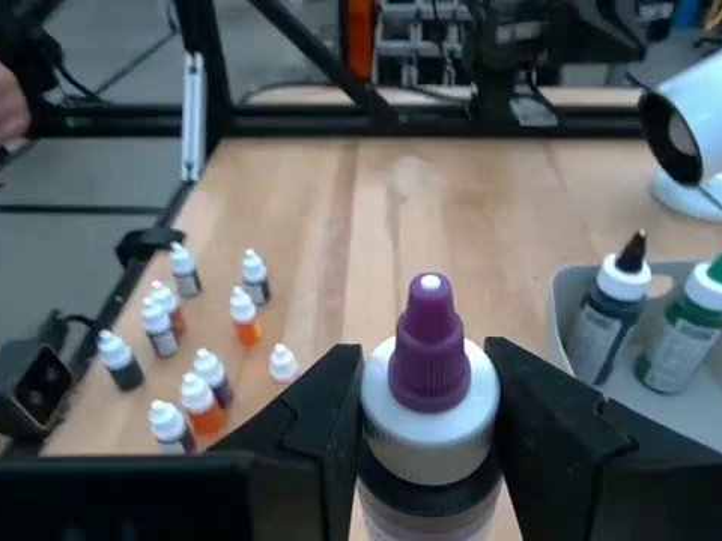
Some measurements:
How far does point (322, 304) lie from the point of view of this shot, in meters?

approx. 0.410 m

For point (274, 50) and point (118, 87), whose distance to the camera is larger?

point (274, 50)

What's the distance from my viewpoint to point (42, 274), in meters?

approx. 1.696 m

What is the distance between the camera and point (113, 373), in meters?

approx. 0.336 m

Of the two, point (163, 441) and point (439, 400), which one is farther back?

point (163, 441)

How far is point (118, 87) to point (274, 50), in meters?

approx. 1.074 m

